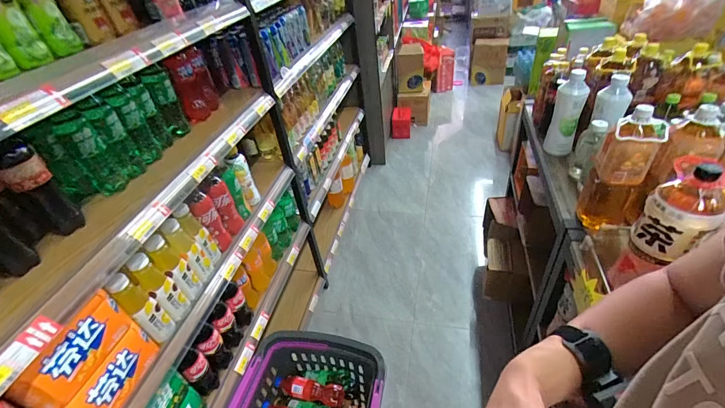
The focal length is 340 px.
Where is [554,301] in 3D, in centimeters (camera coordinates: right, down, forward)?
(62.7, 31.7, 111.8)

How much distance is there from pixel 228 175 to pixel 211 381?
61.0cm

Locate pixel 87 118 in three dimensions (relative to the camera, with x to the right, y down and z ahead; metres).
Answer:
(-0.546, -0.170, 0.682)

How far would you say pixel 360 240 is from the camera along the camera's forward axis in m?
2.169

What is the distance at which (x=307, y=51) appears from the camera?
1394 millimetres

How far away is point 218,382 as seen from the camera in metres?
1.031

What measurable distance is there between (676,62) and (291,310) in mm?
1777

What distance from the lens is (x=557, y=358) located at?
1.182 ft

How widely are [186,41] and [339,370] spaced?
3.553 feet

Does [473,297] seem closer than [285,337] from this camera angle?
No

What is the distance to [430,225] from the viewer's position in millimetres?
2334

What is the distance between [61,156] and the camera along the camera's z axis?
69.2 centimetres

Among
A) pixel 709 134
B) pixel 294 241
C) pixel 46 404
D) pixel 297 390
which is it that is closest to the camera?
pixel 46 404

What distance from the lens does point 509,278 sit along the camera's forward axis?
1574mm

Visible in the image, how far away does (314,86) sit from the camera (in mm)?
1529

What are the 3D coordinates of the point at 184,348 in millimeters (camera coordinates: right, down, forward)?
(-462, 375, 889)

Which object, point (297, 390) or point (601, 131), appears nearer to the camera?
point (601, 131)

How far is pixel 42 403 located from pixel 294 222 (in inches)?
39.59

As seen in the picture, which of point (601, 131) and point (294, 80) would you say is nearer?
point (601, 131)

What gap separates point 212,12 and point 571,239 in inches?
41.75

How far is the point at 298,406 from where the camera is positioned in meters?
1.117

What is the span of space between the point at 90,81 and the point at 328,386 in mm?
1042

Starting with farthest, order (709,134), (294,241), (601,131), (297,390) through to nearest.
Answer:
1. (294,241)
2. (297,390)
3. (601,131)
4. (709,134)
